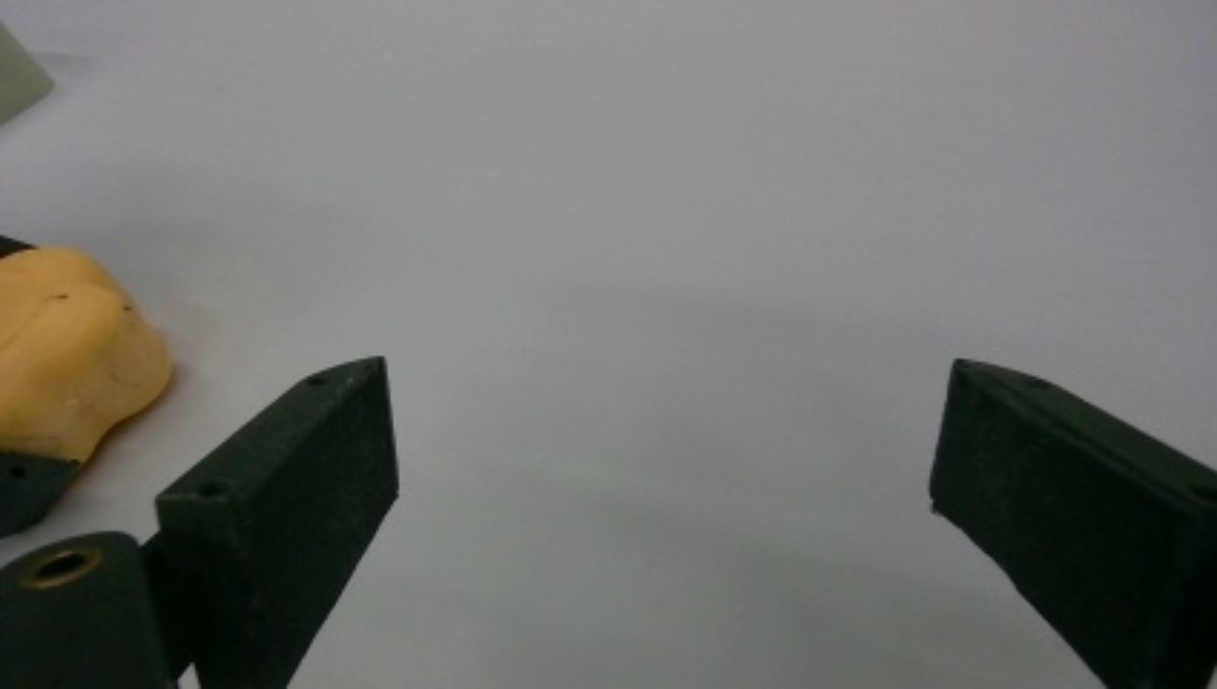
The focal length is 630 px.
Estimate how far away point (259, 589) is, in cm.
6.2
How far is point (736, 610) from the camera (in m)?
0.120
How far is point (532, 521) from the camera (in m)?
0.135
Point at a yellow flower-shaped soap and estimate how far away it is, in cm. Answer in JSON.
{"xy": [87, 366], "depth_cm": 14.4}
